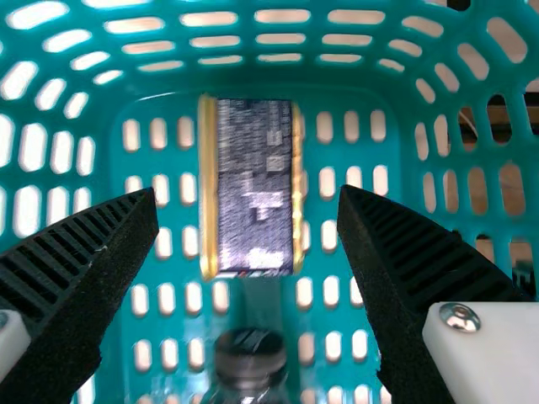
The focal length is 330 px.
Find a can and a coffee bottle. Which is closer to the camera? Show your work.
Can: at (254, 188), depth ≈ 17.4 cm
Coffee bottle: at (250, 356), depth ≈ 20.1 cm
Compare the depths: 17.4 < 20.1
Answer: can
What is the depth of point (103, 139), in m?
0.22
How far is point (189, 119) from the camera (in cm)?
22.6
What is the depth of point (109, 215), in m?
0.11
